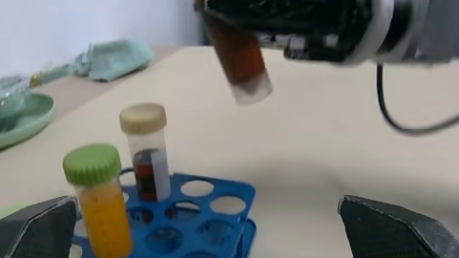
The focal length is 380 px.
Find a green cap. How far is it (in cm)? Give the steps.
Position in the image: (90, 165)
Endpoints: (65, 172), (119, 157)
Span in the image = √((119 - 65)² + (172 - 157)²) = 56 px
Real span ≈ 3.2 cm
Depth = focal length × real span / span in the image = 380 × 3.2 / 56 = 21.7 cm
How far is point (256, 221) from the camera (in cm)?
33.9
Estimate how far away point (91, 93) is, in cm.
71.9
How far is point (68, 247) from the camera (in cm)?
9.4
